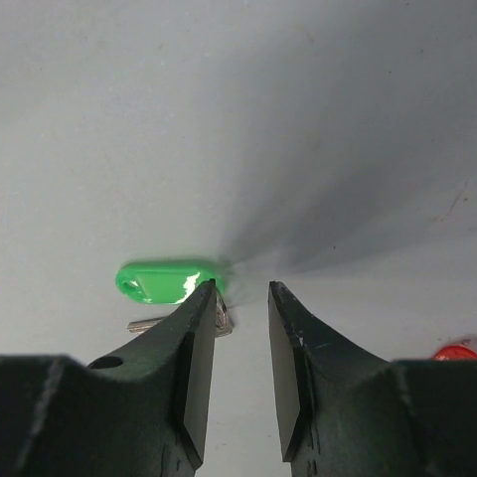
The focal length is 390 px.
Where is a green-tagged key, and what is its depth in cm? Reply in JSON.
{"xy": [148, 282], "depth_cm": 16.8}
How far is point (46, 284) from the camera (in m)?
0.185
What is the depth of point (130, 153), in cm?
13.7
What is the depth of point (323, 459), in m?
0.062
